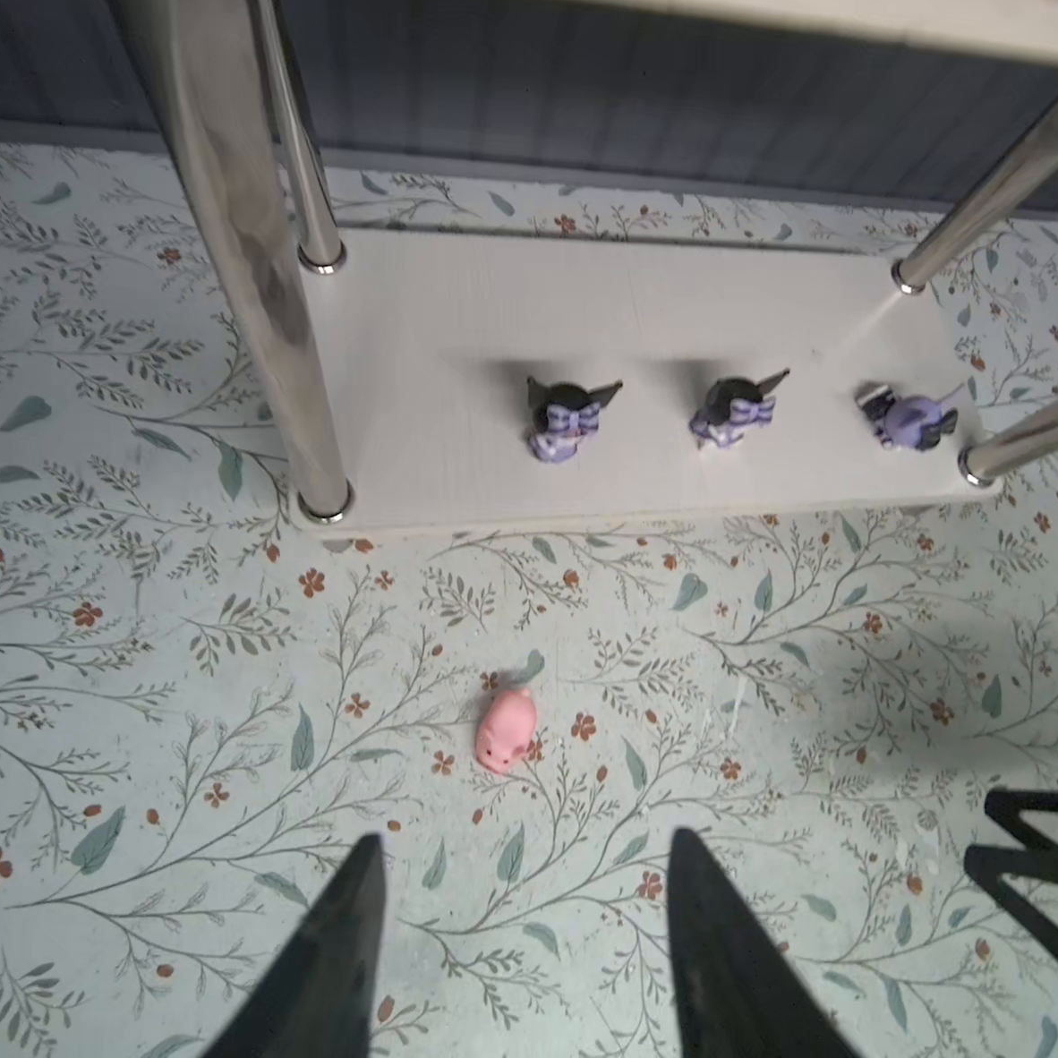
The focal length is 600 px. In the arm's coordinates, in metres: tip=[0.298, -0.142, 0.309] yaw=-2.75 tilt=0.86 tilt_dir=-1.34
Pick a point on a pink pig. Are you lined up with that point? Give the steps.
Pink pig: at (508, 724)
Where the gripper would land if lowered vertically: (431, 803)
Offset right in the image: about 0.043 m
Offset up in the image: about 0.041 m
Image right, in the arm's axes = (cos(yaw), sin(yaw)) = (cos(-2.75), sin(-2.75)) = (-0.924, -0.382)
Image up, in the arm's axes = (-sin(yaw), cos(yaw)) = (0.382, -0.924)
Move = offset right * image right + offset up * image up = 0.043 * (-0.924, -0.382) + 0.041 * (0.382, -0.924) = (-0.024, -0.054) m
New position = tip + move = (0.298, -0.142) + (-0.024, -0.054) = (0.274, -0.196) m
Length of the move = sqrt((-0.024)^2 + (-0.054)^2) = 0.059 m
Lined up (within 0.02 m)? 0.059 >= 0.02, so no
